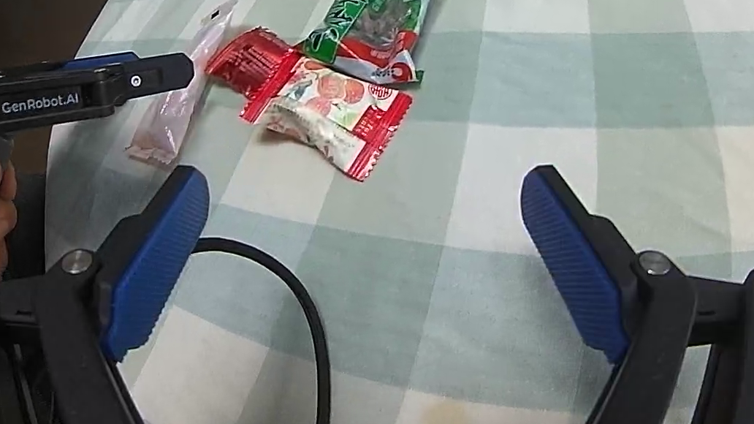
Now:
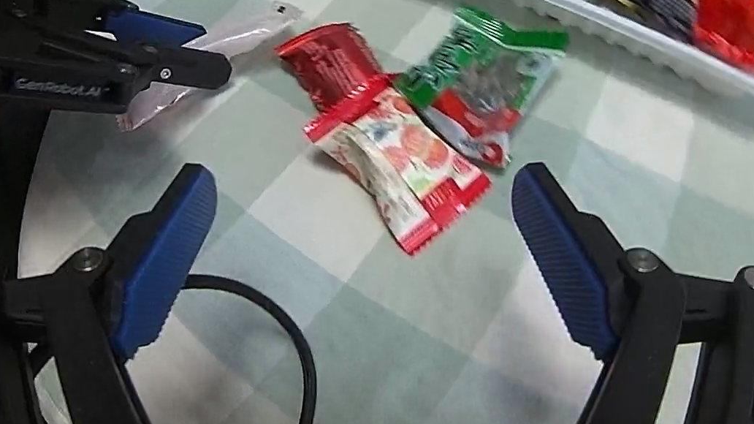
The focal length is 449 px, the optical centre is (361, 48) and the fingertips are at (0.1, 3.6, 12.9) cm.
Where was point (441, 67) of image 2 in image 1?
[336, 23]
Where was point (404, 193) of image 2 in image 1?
[336, 131]
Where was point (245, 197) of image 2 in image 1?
[215, 194]
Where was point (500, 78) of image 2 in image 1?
[393, 15]
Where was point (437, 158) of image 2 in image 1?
[355, 94]
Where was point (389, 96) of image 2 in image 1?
[301, 63]
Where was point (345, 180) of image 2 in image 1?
[290, 145]
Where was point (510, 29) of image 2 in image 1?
out of view
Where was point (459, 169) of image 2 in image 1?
[378, 96]
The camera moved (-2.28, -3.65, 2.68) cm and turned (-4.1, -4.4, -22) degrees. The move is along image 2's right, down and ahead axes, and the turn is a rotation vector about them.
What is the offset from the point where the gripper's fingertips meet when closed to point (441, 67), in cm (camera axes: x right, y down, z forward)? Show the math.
Match in image 1: (336, 23)
Lens distortion: small
Without the rotation = (336, 23) rotated by (4.1, 4.4, 22) degrees = (387, -10)
Parallax in y = -10 - 67 = -77 px
Pixels from centre = -10 - 48 = -58 px
Depth = (focal length * move down - pixels from centre * move ahead) / parallax = (449 * (-3.65) - (-58) * 2.68) / (-77) = (-1638.85 - (-155.44)) / (-77) = -1483.41 / (-77) = 19.3 cm
Right of the camera = (x - centre x) * depth / focal length = (441 - 361) * 19.3 / 449 = 3.4 cm
Down from the camera = (y - centre y) * depth / focal length = (67 - 48) * 19.3 / 449 = 0.8 cm
From the fingertips = (right, down, depth) - fingertips = (3.4, 0.8, 19.3) - (0.1, 3.6, 12.9) = (3.3, -2.8, 6.4) cm
Is that point where the fingertips would close? no
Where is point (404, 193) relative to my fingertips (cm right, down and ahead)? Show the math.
Match in image 1: (336, 131)
Lens distortion: small
Without the rotation = (336, 131) rotated by (4.1, 4.4, 22) degrees = (347, 90)
Parallax in y = 90 - 193 = -103 px
Pixels from centre = 90 - 48 = 42 px
Depth = (focal length * move down - pixels from centre * move ahead) / parallax = (449 * (-3.65) - 42 * 2.68) / (-103) = (-1638.85 - 112.56) / (-103) = -1751.41 / (-103) = 17.0 cm
Right of the camera ≈ 1.7 cm
Down from the camera ≈ 5.7 cm
From the fingertips = (right, down, depth) - fingertips = (1.7, 5.7, 17.0) - (0.1, 3.6, 12.9) = (1.6, 2.1, 4.1) cm
Is that point where the fingertips would close? no
